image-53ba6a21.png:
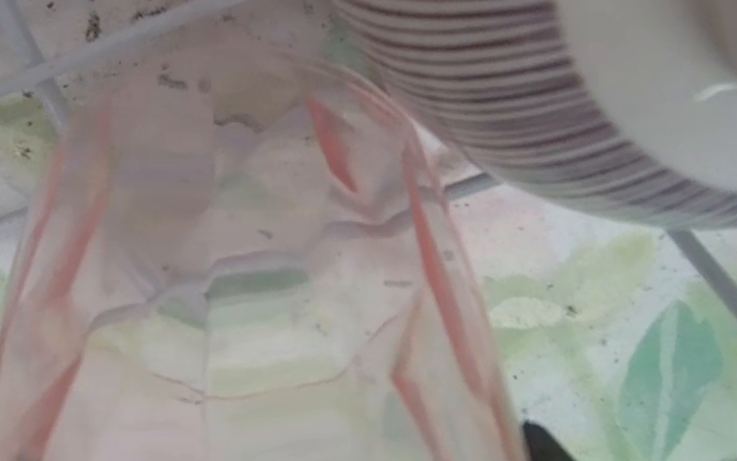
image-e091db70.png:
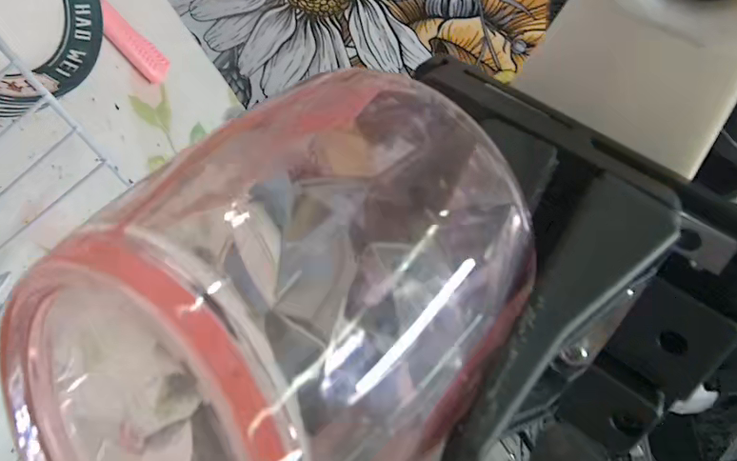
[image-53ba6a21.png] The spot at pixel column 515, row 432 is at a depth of 0.088 m.
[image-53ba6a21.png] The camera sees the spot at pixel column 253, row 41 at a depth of 0.135 m.
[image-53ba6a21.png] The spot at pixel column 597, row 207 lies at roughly 0.100 m from the camera.
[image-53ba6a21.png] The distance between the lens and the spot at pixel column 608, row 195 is 0.095 m.
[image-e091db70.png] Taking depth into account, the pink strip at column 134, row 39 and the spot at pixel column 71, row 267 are 0.536 m apart.
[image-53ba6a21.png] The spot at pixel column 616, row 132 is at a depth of 0.082 m.
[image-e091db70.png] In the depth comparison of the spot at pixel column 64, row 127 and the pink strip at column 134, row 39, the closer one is the spot at pixel column 64, row 127.
